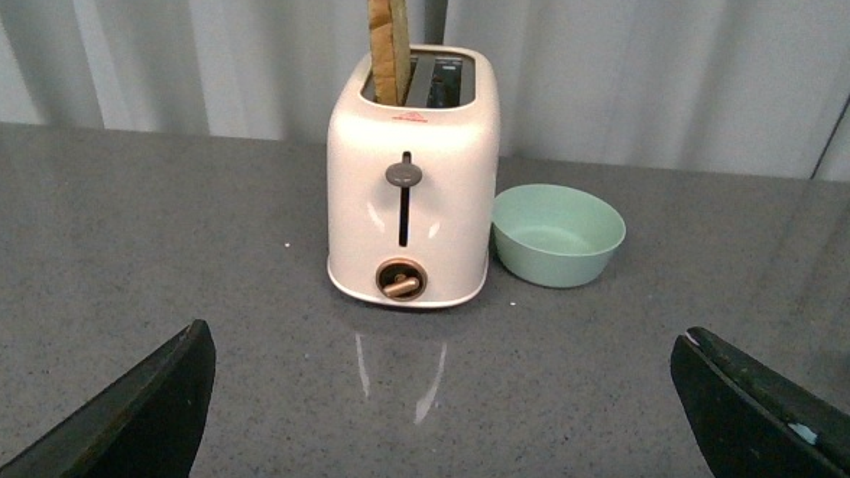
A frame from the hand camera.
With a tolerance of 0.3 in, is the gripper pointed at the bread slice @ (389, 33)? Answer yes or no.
No.

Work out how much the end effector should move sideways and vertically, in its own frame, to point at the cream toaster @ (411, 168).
0.007 m to the right and 0.087 m down.

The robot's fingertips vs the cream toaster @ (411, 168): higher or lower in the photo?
Lower.

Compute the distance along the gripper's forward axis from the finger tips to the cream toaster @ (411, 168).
0.264 m.

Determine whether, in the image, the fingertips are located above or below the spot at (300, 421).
Above.

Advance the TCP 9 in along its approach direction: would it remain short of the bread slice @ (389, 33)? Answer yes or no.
Yes.

